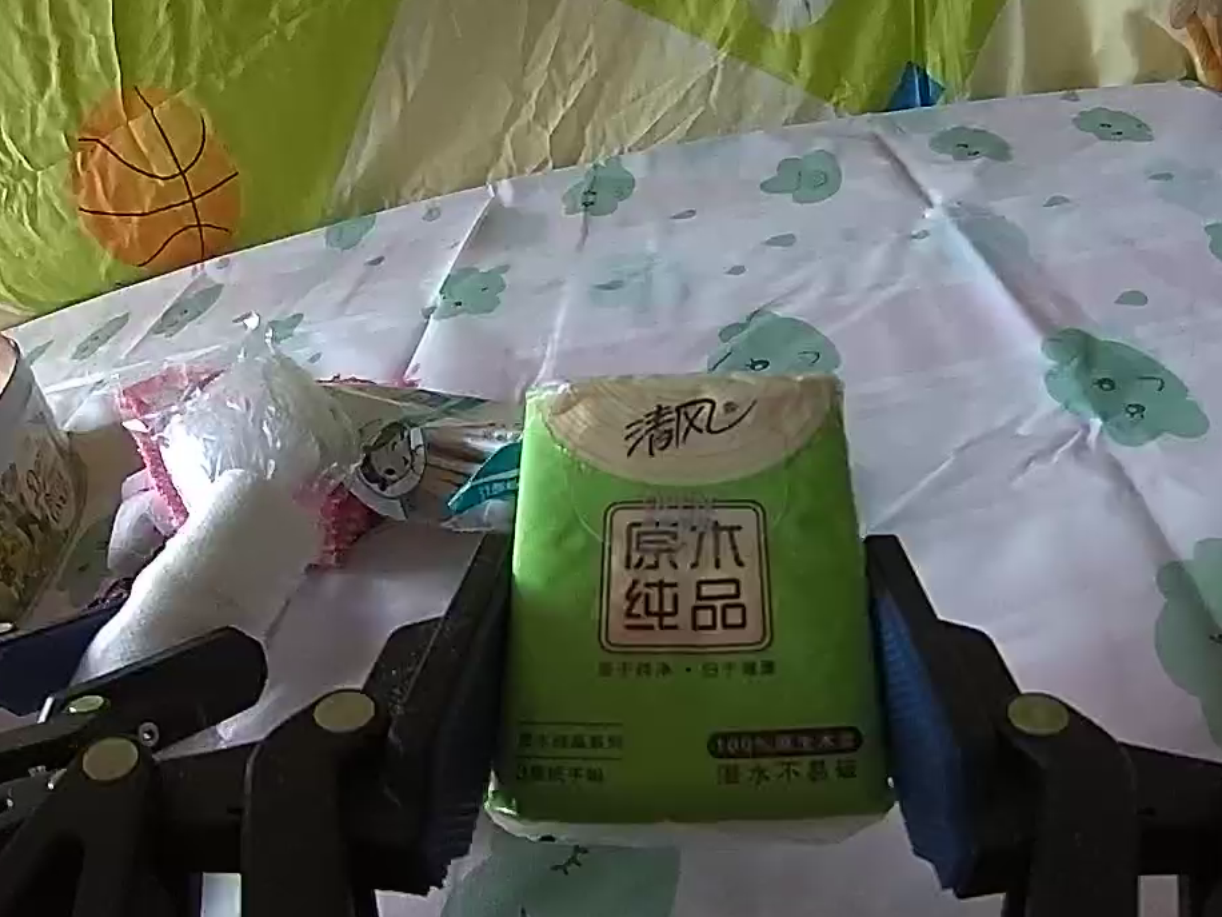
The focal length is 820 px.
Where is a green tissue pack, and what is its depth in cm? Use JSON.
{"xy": [686, 668], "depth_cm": 9.7}
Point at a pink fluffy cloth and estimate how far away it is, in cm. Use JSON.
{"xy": [144, 402], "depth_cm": 23.2}
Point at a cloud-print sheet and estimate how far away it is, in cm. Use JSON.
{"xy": [1197, 414], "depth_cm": 20.9}
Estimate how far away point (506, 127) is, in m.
0.513
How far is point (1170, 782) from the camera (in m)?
0.066
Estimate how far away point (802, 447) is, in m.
0.118
